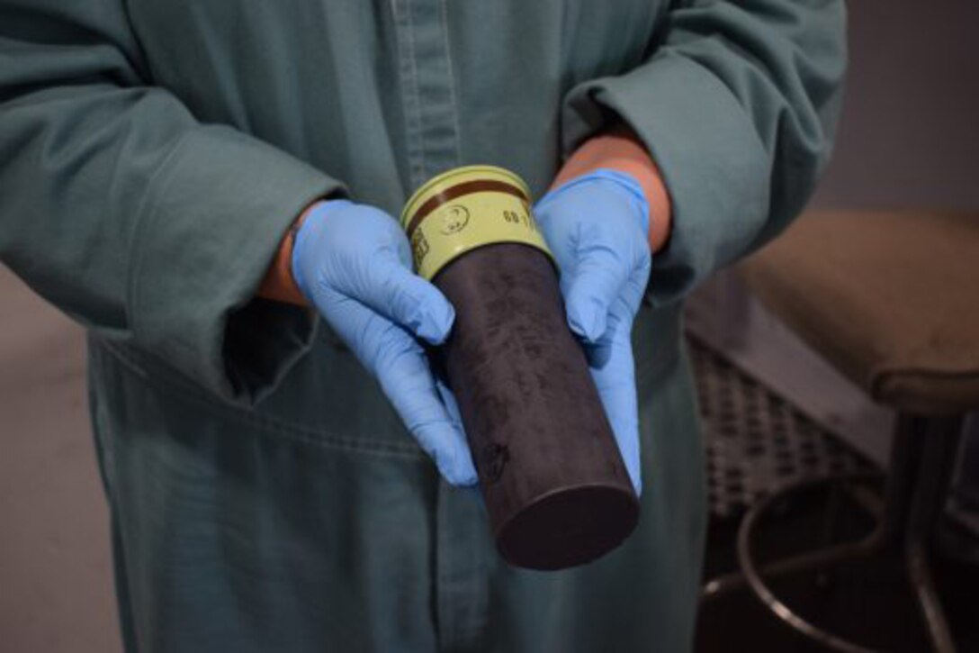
Q: What's the as-the-crow-flies distance from the blue nitrile glove at 602,284 to the glove cuff at 618,183? Give it in centimeters. Roughly is fine.
A: 9 cm
Q: Check whether the distance from the camera to the cylindrical metal canister at 519,375 exceeds 160 cm. Write 1 for yes and 0 for no.
A: 0
Q: At what distance from the camera does the green coverall cuff at 220,261 appear? Give it in centimeters. Roughly is fine.
A: 88 cm
Q: i need the depth for the blue nitrile glove at 602,284
Give it in centimeters. Roughly is fine.
A: 86 cm
Q: Tell me how far into the scene the glove cuff at 618,183 sits, measured from the camera. Give it in centimeters. Roughly is fine.
A: 93 cm
Q: Find the depth of pixel 192,435. Give it in centimeters. Roughly is fine.
A: 103 cm
Q: Determine the distance from the cylindrical metal canister at 519,375 to the green coverall cuff at 220,261. Give it in centimeters. Roughly is fine.
A: 20 cm
Q: Less than 49 cm from the camera: is that where pixel 560,45 is? Write 1 for yes and 0 for no.
A: 0
